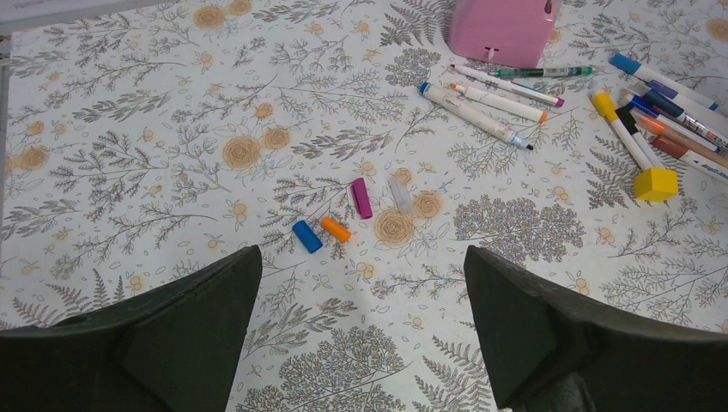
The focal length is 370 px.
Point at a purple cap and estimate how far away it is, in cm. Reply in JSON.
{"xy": [360, 193], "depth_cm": 37.0}
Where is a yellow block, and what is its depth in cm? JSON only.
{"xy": [656, 182], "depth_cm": 36.2}
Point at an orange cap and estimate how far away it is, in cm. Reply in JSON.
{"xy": [337, 231], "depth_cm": 35.8}
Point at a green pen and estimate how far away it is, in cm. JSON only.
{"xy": [582, 70], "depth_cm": 43.0}
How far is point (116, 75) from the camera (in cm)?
43.0
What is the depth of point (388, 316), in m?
0.340
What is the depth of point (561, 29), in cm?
46.1
